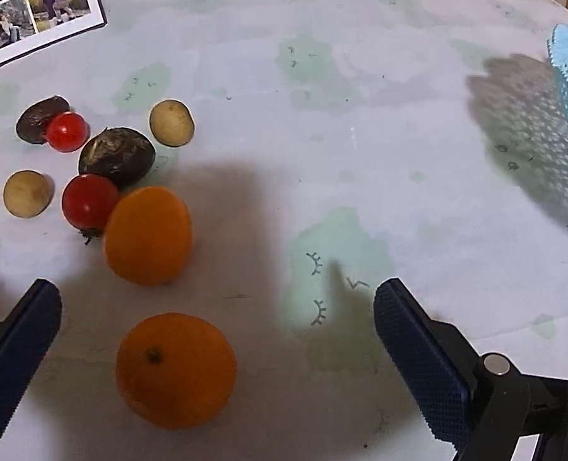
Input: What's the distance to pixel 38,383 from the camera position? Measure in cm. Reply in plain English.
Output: Relative to the camera, pixel 38,383 sits at a depth of 12.6cm.
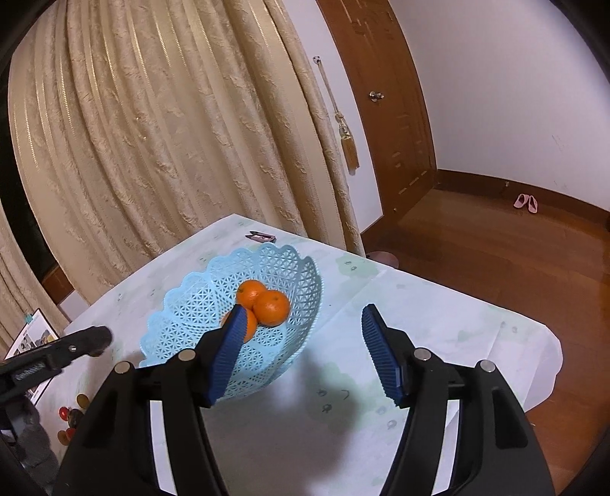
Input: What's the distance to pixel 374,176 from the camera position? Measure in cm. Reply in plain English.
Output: Relative to the camera, pixel 374,176 sits at a depth of 139.5cm.
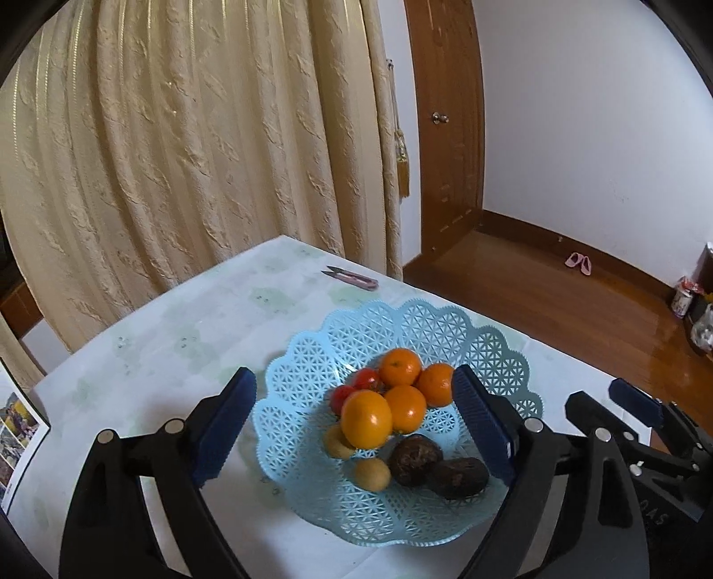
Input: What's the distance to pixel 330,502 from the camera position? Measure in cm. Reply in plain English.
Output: Relative to the camera, pixel 330,502 sits at a depth of 13.8cm.
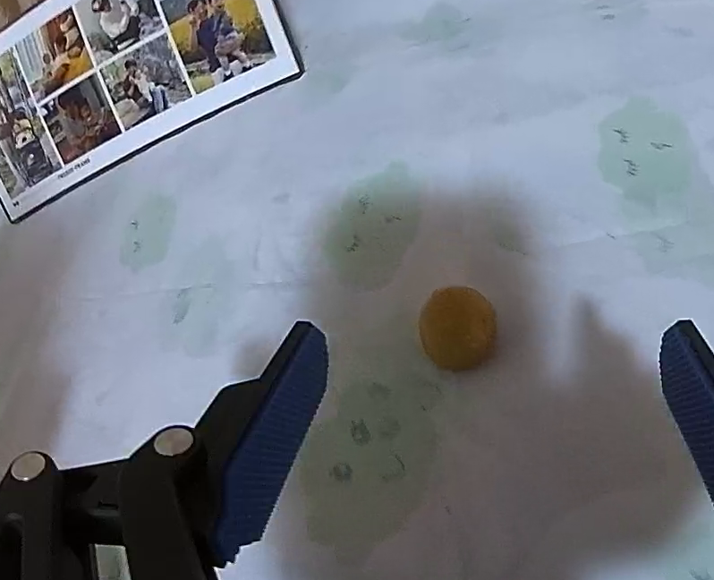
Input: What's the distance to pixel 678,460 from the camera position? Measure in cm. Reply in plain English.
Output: Relative to the camera, pixel 678,460 sits at a depth of 13.1cm.
